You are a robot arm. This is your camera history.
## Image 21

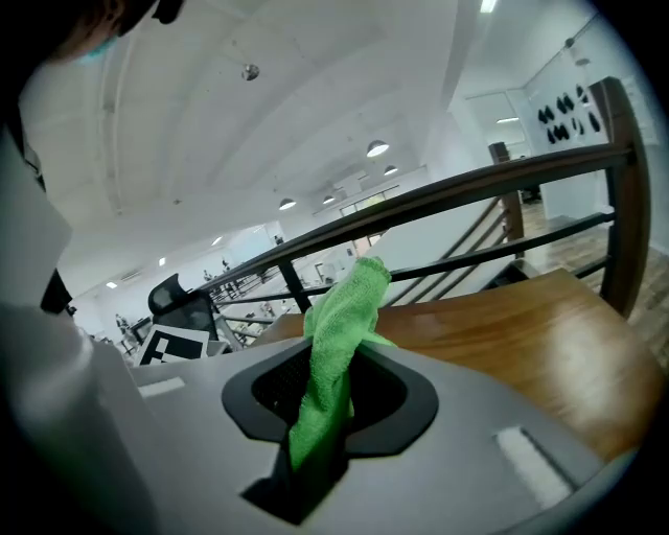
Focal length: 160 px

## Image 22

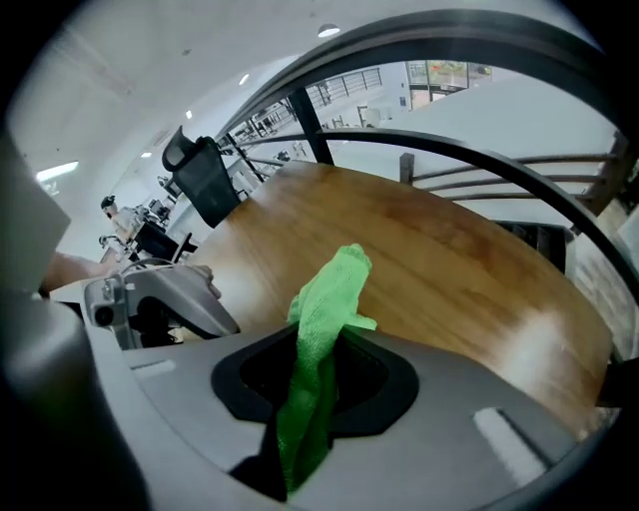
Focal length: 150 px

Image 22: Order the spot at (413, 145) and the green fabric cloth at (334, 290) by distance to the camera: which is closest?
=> the green fabric cloth at (334, 290)
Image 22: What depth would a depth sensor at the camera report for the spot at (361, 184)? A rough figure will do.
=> 31 cm
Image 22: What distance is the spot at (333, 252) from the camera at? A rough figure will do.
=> 25 cm
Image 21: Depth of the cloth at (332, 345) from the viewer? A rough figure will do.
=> 8 cm
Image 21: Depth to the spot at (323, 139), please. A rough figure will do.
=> 368 cm
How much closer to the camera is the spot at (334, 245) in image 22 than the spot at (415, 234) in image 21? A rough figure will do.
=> 152 cm
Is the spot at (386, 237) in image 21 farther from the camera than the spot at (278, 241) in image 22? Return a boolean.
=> true
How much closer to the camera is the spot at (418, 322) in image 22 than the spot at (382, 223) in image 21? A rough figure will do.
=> 29 cm
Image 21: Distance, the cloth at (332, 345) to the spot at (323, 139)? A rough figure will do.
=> 499 cm
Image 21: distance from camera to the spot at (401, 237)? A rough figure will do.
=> 187 cm
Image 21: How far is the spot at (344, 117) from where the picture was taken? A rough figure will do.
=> 301 cm
